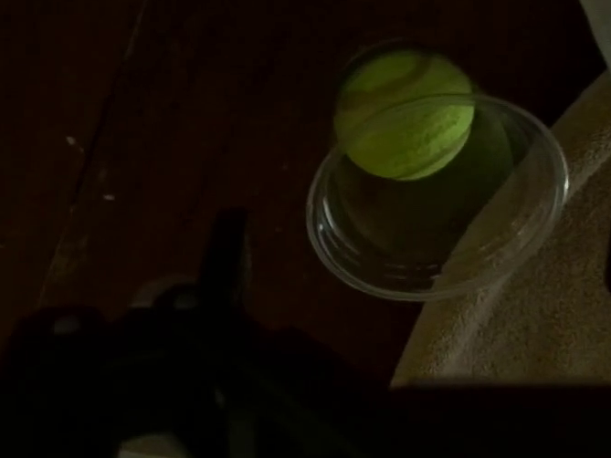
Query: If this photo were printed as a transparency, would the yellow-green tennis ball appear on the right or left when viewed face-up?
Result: right
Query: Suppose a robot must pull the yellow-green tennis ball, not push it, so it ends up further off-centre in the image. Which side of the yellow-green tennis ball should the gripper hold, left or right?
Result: right
